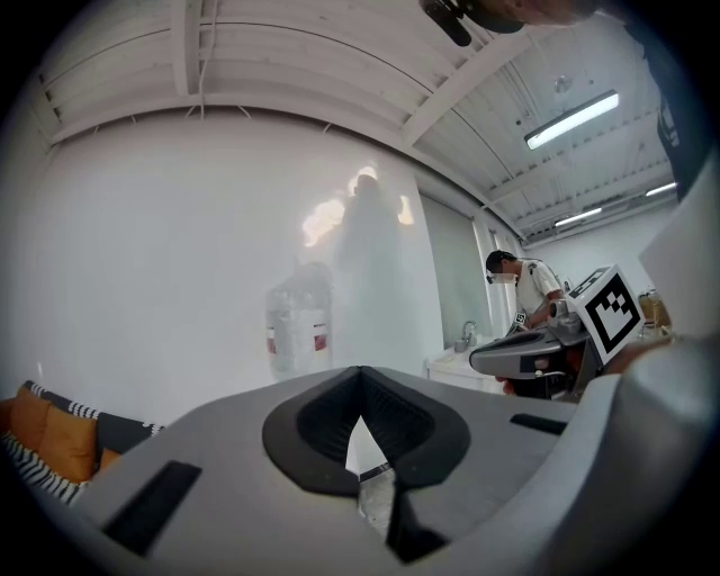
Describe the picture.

A fisheye view over a grey and black gripper shows a white-walled room with a person standing at the right and orange cushions at the lower left.

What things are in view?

A gripper, a large clear plastic container, a white wall, orange cushions, a person, a black-and-white square marker and ceiling lights are in view.

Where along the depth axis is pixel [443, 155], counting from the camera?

163.6 centimetres.

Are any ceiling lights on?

Yes, there are lit lights on the ceiling.

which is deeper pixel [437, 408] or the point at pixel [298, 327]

The point at pixel [298, 327].

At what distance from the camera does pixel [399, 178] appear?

146.3 centimetres.

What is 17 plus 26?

It's 43.

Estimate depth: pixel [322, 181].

106.1 centimetres.

